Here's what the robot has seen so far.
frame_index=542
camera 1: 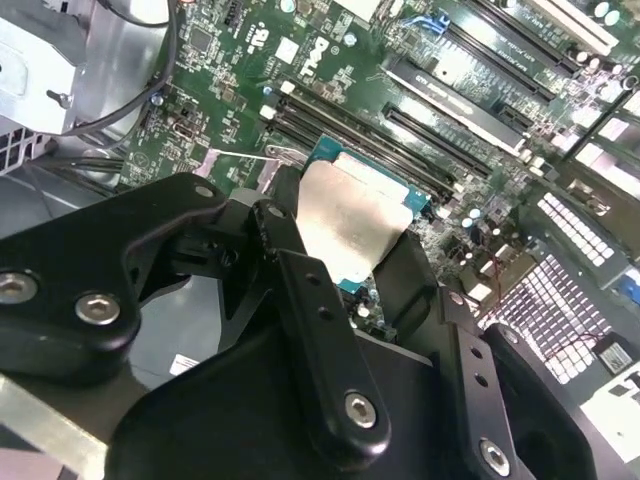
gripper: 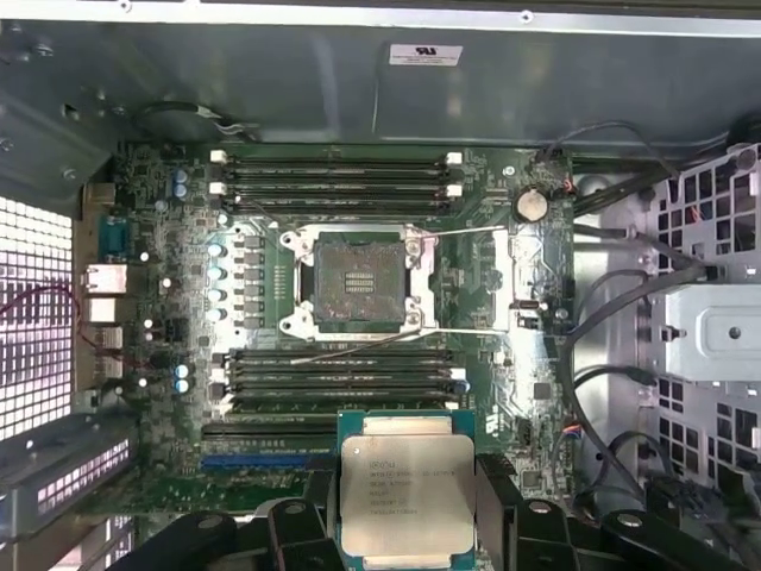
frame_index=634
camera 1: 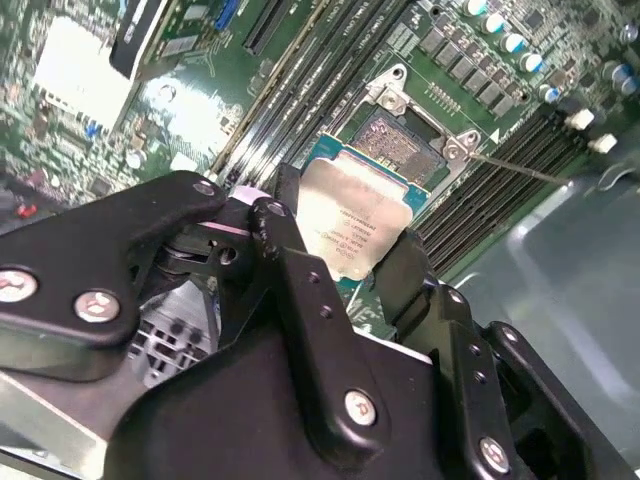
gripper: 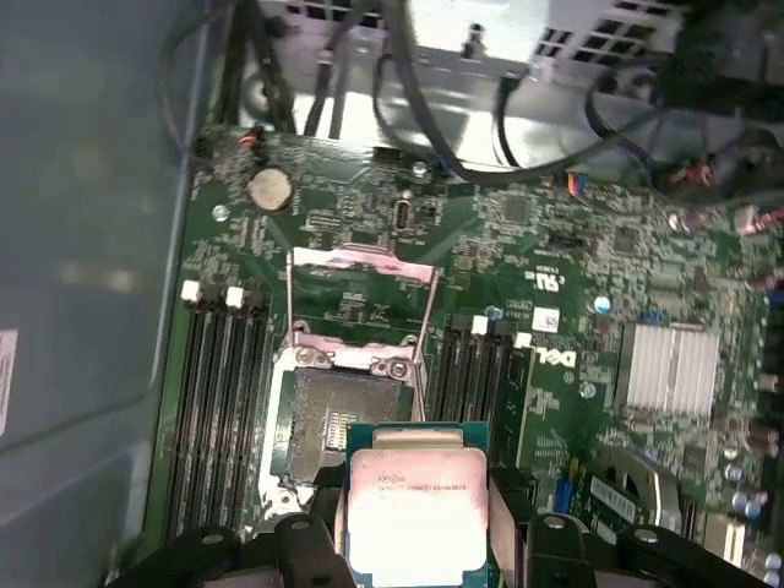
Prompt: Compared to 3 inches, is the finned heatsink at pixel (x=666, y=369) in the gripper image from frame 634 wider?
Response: no

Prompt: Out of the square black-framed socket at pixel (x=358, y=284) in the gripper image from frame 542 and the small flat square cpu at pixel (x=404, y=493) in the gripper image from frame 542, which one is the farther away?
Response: My answer is the square black-framed socket.

